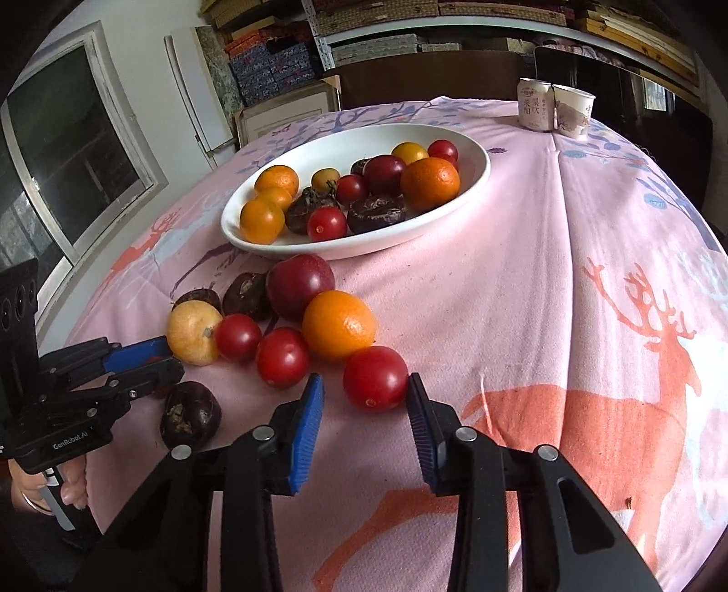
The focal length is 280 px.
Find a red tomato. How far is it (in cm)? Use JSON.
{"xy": [375, 375], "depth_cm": 11.2}
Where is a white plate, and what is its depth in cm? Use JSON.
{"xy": [337, 150], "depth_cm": 31.5}
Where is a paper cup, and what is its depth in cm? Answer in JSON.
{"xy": [567, 122], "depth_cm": 27.7}
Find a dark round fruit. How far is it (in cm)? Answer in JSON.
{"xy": [193, 414], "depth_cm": 12.1}
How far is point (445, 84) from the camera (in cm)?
85.0
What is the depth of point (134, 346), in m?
0.149
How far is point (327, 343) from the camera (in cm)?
12.7
